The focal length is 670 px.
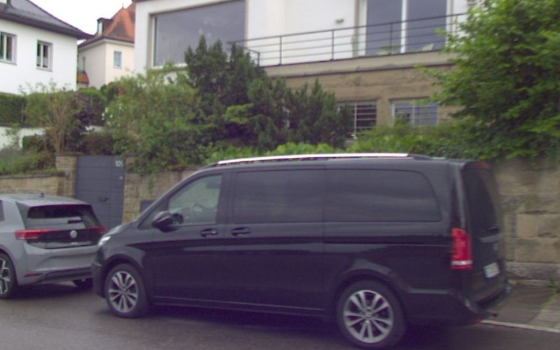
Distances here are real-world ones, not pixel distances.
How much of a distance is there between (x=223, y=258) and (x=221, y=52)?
9085 mm

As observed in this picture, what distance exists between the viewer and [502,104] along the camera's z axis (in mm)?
10314

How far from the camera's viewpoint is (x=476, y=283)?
625 cm

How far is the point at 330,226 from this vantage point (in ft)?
22.2

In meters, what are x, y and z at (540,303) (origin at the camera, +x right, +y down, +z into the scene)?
(3.20, 1.55, 8.65)

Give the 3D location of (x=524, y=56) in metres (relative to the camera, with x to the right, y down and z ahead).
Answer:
(3.43, -1.63, 9.91)

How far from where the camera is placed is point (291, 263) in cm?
678

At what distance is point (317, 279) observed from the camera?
22.6 ft

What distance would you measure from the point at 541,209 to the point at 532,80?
1878 mm

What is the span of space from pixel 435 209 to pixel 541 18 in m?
5.07

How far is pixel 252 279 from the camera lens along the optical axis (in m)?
6.88

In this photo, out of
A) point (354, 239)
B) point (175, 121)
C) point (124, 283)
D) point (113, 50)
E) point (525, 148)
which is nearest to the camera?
point (354, 239)

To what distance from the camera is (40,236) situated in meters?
9.47

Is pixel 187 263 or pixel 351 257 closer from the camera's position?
pixel 351 257

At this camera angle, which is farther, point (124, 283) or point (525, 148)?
point (525, 148)

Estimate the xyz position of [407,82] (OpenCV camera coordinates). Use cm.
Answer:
(268, -192, 1468)

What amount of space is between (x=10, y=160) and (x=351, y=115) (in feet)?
33.0

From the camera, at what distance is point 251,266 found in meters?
7.15

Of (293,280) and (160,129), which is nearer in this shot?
(293,280)

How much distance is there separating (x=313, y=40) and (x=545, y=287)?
10.9 meters

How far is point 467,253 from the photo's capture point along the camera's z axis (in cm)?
623

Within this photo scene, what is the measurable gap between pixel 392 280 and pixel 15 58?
34286 millimetres

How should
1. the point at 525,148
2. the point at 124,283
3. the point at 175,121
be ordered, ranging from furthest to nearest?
the point at 175,121 > the point at 525,148 > the point at 124,283
